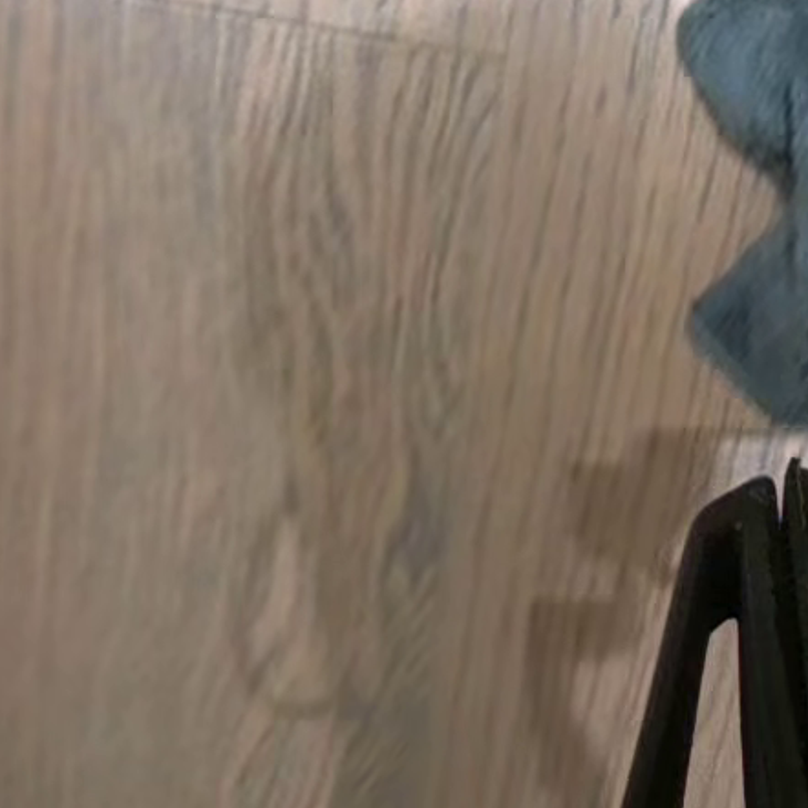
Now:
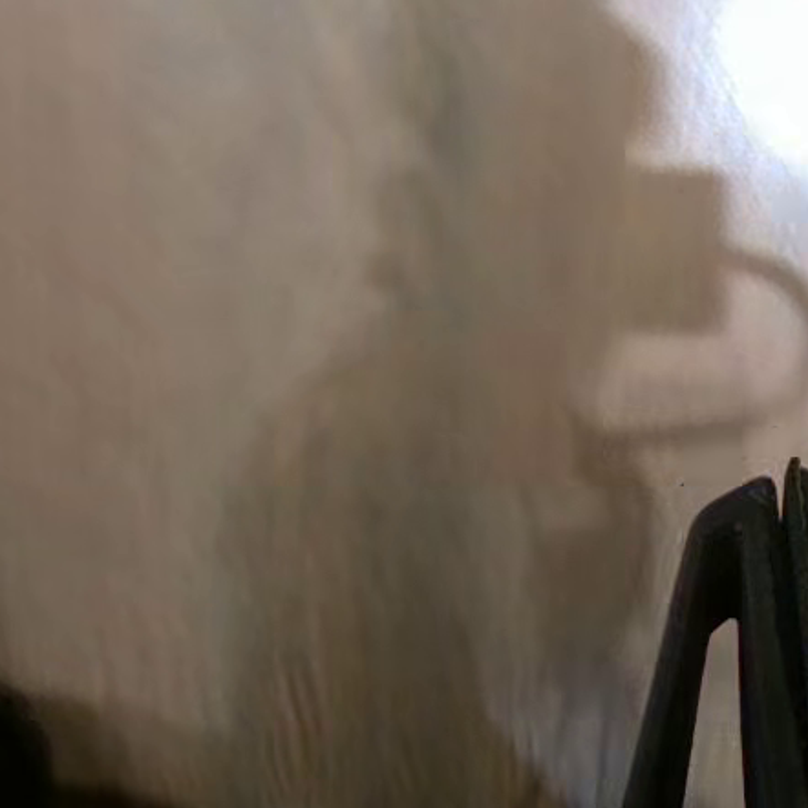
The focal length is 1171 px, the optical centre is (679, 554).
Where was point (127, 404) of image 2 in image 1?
[46, 776]
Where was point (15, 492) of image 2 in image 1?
out of view
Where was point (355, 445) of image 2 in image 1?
out of view
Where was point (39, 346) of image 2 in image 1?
out of view
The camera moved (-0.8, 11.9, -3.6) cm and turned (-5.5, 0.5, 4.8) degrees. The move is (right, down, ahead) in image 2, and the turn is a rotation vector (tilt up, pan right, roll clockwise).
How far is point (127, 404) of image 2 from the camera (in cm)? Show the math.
In image 1: (46, 776)
Lens distortion: small
With the camera's turn undone = (46, 776) rotated by (5.5, -0.5, -4.8) degrees = (59, 714)
Disparity in y = 714 - 404 = 310 px
Pixels from centre = 714 - 554 = 160 px
Depth = (focal length * move down - pixels from centre * move ahead) / disparity = (1171 * 11.9 - 160 * (-3.6)) / 310 = (13934.9 - (-576)) / 310 = 14510.9 / 310 = 46.8 cm
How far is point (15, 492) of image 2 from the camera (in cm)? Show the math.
In image 1: out of view, so can't triangulate
Estimated depth ~ 47.9 cm
